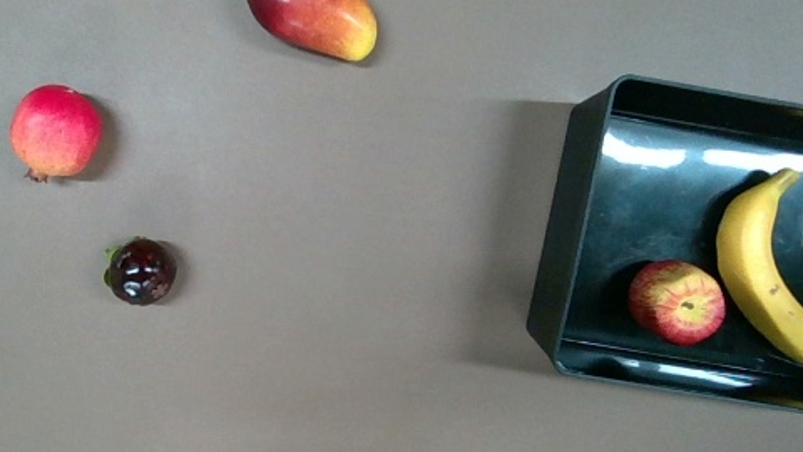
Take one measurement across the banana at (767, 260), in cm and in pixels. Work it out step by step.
Actual size ≈ 16.0 cm
Opposite edges: (752, 187), (787, 356)
Apparent size = √((787 − 752)² + (356 − 187)²) = 173 px
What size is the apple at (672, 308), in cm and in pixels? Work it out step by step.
Actual size ≈ 6.9 cm
Opposite edges: (657, 335), (698, 266)
Apparent size = √((698 − 657)² + (335 − 266)²) = 80 px
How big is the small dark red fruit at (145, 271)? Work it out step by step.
Actual size ≈ 6.0 cm
Opposite edges: (107, 266), (175, 276)
Apparent size = √((175 − 107)² + (276 − 266)²) = 69 px
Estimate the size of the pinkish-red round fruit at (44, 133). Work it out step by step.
Actual size ≈ 7.4 cm
Opposite edges: (10, 133), (101, 133)
Apparent size = 101 − 10 = 91 px
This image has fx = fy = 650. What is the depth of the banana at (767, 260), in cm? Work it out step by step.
Depth = focal length × actual size / apparent size = 650 × 16.0 / 173 = 60.1 cm
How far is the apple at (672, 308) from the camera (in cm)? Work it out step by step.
Depth = focal length × actual size / apparent size = 650 × 6.9 / 80 = 56.1 cm
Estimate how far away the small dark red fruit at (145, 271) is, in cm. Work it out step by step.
Depth = focal length × actual size / apparent size = 650 × 6.0 / 69 = 56.5 cm
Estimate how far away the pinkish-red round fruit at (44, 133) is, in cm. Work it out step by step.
Depth = focal length × actual size / apparent size = 650 × 7.4 / 91 = 52.9 cm
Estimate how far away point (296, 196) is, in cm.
61.1
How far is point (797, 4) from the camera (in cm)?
58.1
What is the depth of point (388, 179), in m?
0.608
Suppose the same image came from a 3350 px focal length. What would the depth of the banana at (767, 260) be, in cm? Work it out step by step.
Depth = focal length × actual size / apparent size = 3350 × 16.0 / 173 = 309.8 cm
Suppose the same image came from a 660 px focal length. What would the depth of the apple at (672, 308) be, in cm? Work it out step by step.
Depth = focal length × actual size / apparent size = 660 × 6.9 / 80 = 56.9 cm
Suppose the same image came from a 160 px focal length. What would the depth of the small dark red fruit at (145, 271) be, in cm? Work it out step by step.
Depth = focal length × actual size / apparent size = 160 × 6.0 / 69 = 13.9 cm
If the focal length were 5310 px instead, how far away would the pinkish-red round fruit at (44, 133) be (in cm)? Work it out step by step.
Depth = focal length × actual size / apparent size = 5310 × 7.4 / 91 = 431.8 cm
